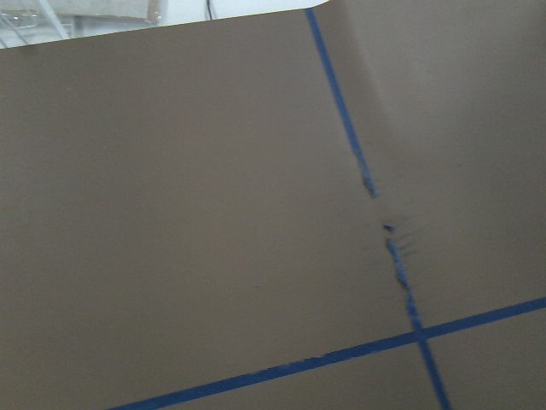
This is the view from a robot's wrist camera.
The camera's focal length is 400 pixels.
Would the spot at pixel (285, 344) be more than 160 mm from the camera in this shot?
yes
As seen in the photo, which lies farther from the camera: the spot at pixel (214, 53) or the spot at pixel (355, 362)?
The spot at pixel (214, 53), it's more distant.
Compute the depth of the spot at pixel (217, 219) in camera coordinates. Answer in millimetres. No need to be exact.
It's 410 mm away.
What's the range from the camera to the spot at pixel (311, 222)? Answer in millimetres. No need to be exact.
I'd estimate 415 mm.
